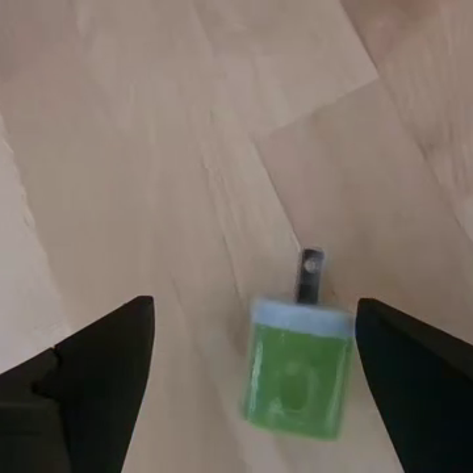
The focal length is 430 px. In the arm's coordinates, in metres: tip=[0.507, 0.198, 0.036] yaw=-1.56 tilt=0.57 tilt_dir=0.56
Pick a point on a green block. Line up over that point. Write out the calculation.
Green block: pixel (302, 334)
Spot straight below the gripper: (269, 311)
Gap right in the picture ≈ 0.010 m
Gap up in the picture ≈ -0.006 m
Picture right, in the arm's axes = (cos(yaw), sin(yaw)) = (cos(-1.56), sin(-1.56)) = (0.011, -1.000)
Picture up, in the arm's axes = (-sin(yaw), cos(yaw)) = (1.000, 0.011)
Move = gap right × picture right + gap up × picture up = 0.010 × (0.011, -1.000) + (-0.006) × (1.000, 0.011) = (-0.006, -0.010) m
Goal = tip + move = (0.507, 0.198) + (-0.006, -0.010) = (0.501, 0.188) m
Distance to move = √((-0.006)² + (-0.010)²) = 0.012 m
Already lined up (within 0.02 m)? 0.012 < 0.02, so yes
